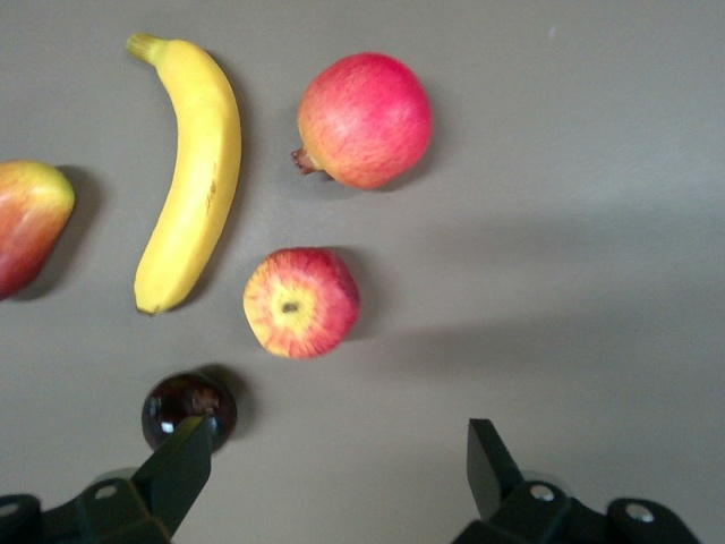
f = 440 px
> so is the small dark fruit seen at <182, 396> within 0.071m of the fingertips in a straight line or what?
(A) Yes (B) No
(B) No
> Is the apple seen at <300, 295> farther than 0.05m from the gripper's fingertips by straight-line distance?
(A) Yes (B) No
(A) Yes
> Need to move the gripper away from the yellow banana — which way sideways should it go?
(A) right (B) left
(A) right
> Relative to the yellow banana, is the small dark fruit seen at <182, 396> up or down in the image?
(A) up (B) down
(B) down
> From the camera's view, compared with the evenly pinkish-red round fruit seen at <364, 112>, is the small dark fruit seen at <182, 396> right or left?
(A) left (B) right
(A) left
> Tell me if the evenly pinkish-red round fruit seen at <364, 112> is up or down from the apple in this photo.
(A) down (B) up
(B) up
